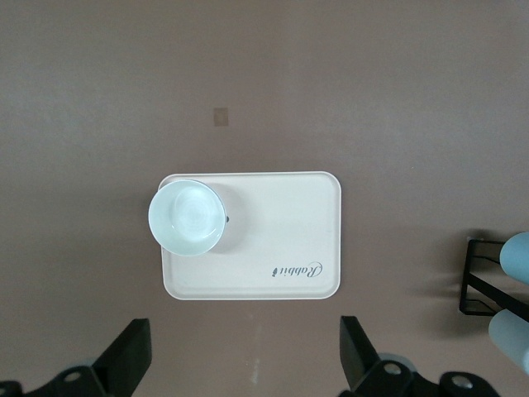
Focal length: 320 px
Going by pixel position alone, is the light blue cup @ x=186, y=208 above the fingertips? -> Yes.
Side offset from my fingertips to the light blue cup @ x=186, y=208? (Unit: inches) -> 4.9 inches left.
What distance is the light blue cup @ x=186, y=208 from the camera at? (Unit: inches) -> About 20.9 inches.
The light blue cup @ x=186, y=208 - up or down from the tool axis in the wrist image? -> Up.
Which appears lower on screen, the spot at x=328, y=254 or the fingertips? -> The fingertips.
